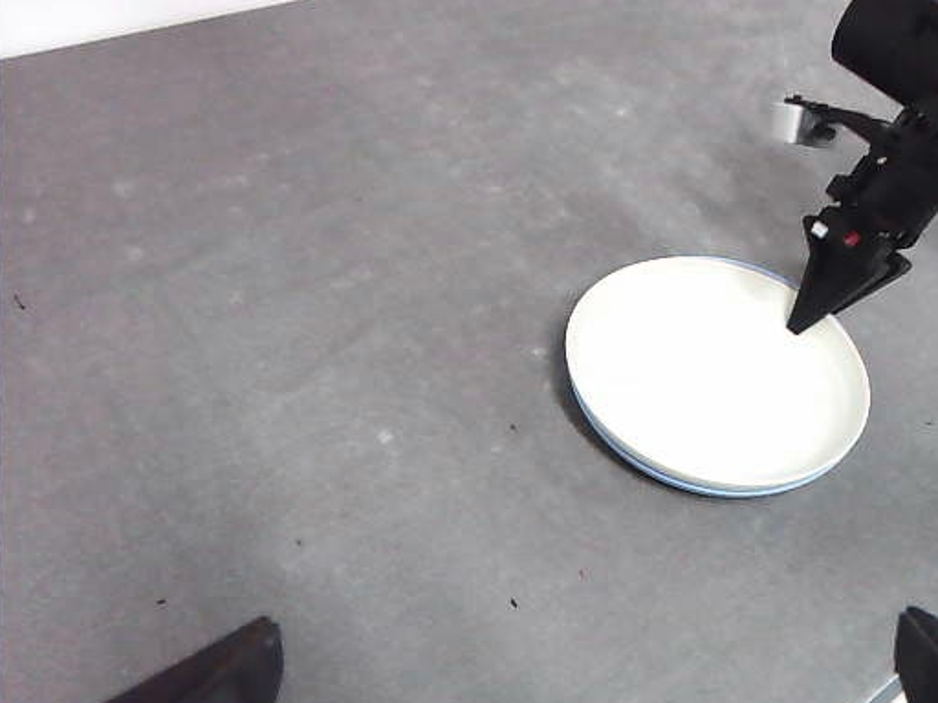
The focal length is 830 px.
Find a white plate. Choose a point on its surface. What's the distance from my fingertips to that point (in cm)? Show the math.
Where the fingertips would meet: at (599, 635), depth ≈ 12.3 cm
White plate: at (695, 379), depth ≈ 56.3 cm
Forward = object depth - fingertip depth = 56.3 - 12.3 = 44.0 cm
Right of the fingertips ≈ 6.8 cm
Down from the fingertips ≈ -6.8 cm
Distance = sqrt(forward^2 + right^2 + down^2) = sqrt(44.0^2 + 6.8^2 + (-6.8)^2) = 45.0 cm
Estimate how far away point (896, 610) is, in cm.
48.9
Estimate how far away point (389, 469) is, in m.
0.50
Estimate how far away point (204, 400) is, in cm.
50.9
